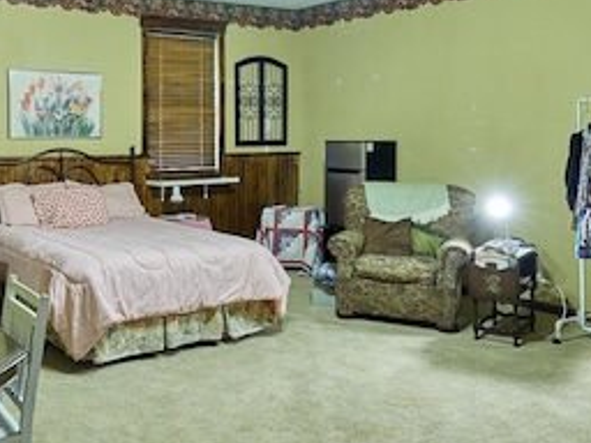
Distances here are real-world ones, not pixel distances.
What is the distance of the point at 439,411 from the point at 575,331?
2.03m

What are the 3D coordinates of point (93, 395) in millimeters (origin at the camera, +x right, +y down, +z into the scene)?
(-1102, 943, 3593)

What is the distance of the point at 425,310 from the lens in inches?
207

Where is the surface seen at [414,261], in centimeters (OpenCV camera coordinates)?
(82, 28, 539)

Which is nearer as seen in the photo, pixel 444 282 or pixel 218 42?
pixel 444 282

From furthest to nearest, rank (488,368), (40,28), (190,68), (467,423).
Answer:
(190,68)
(40,28)
(488,368)
(467,423)

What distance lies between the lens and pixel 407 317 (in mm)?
5328

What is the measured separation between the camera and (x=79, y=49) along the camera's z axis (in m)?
5.66

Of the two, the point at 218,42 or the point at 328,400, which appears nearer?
the point at 328,400

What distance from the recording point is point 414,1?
627cm

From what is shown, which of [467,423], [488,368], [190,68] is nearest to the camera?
[467,423]

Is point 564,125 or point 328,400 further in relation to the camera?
point 564,125

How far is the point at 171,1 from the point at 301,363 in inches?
148

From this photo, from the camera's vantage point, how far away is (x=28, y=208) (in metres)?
5.10

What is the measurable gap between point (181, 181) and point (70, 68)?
61.1 inches

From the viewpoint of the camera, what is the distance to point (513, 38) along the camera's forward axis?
5.69 metres

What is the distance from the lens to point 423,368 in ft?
14.4

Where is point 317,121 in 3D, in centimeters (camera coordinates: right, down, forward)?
(19, -108, 730)

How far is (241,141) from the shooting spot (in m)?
7.02

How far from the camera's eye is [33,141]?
546 centimetres

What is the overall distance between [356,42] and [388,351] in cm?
336

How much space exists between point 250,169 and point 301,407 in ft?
12.5

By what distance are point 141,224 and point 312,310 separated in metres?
1.52
